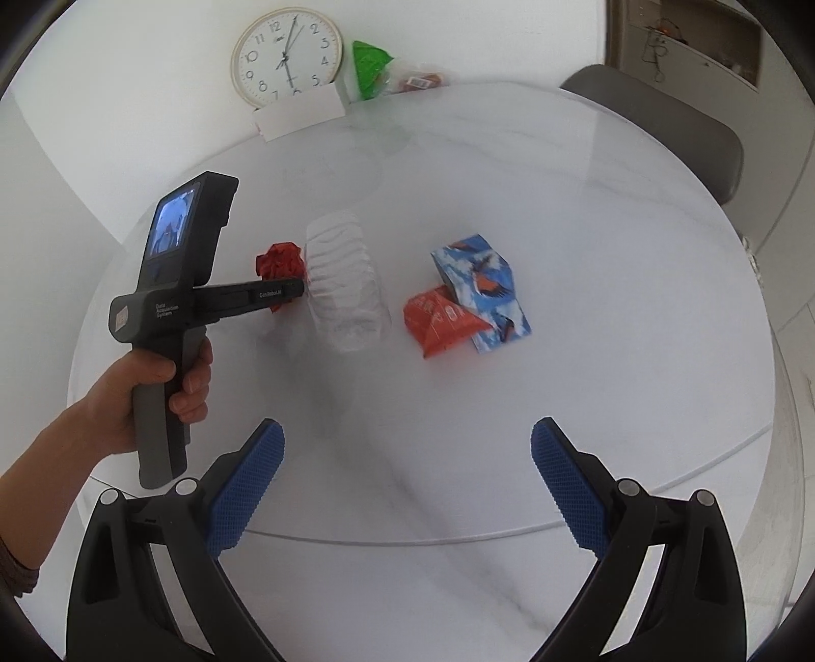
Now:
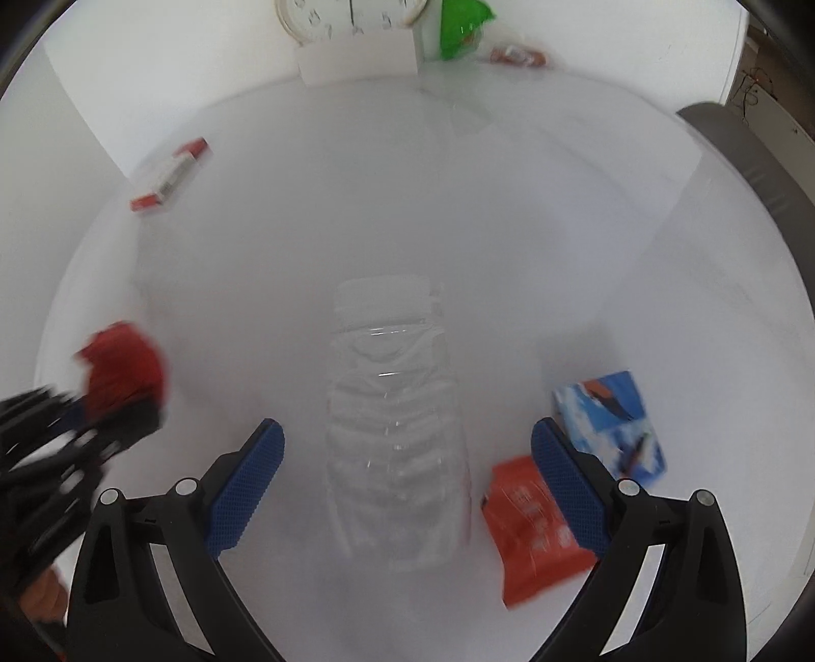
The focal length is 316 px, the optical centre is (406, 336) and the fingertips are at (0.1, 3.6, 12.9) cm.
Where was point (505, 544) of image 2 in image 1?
[420, 335]
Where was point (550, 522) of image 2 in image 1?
[439, 307]
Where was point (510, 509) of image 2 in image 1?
[418, 312]
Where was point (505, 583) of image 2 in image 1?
[425, 355]
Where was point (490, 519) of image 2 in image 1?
[409, 323]
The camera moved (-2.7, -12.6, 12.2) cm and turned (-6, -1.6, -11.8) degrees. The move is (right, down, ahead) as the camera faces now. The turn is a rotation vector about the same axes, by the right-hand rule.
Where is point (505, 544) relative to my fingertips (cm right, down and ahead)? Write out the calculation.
Match in image 1: (420, 335)
Lens distortion: too large to triangulate
Depth ≈ 12.3 cm
Right of the camera ≈ 4.8 cm
Down from the camera ≈ 10.1 cm
Offset = (right, down, depth) - fingertips = (4.8, 10.1, 12.3) - (0.1, 3.6, 12.9) = (4.7, 6.5, -0.6) cm
Would the fingertips close on that exact spot? no
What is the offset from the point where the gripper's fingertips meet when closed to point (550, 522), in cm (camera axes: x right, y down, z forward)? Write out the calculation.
Match in image 1: (439, 307)
Lens distortion: too large to triangulate
Depth ≈ 11.4 cm
Right of the camera ≈ 6.6 cm
Down from the camera ≈ 8.5 cm
Offset = (right, down, depth) - fingertips = (6.6, 8.5, 11.4) - (0.1, 3.6, 12.9) = (6.5, 4.9, -1.5) cm
Would the fingertips close on that exact spot? no
